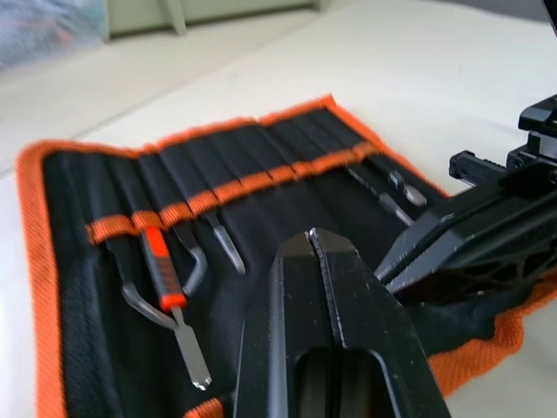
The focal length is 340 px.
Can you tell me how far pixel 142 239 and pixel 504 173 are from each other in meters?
0.146

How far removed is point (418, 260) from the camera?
105mm

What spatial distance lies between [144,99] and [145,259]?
161 mm

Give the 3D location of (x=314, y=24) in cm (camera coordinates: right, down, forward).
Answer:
(4.5, -22.5, 41.7)

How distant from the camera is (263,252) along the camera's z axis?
155mm

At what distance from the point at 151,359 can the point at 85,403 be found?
2.3 centimetres

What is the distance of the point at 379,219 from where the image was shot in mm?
177

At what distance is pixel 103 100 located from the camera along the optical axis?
255 millimetres

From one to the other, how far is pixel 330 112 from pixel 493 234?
0.545ft

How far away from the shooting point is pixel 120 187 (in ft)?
0.572

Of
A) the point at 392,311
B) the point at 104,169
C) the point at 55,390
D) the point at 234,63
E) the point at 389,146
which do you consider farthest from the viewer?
the point at 234,63

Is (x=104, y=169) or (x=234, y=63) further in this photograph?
(x=234, y=63)

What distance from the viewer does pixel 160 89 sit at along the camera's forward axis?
0.901 ft

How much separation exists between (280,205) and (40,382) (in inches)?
4.68

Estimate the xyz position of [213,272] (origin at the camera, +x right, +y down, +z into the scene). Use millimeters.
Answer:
(-27, 27, 146)

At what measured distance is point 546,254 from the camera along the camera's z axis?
10.4cm

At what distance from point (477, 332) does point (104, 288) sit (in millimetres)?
145

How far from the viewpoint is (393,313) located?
0.062 m

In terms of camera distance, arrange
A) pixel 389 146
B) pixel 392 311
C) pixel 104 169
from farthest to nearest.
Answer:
1. pixel 389 146
2. pixel 104 169
3. pixel 392 311

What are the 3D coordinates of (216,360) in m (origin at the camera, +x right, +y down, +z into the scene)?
(-0.022, 0.054, 0.121)

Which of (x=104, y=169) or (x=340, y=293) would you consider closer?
(x=340, y=293)

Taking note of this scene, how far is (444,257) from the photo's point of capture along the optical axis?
0.098m
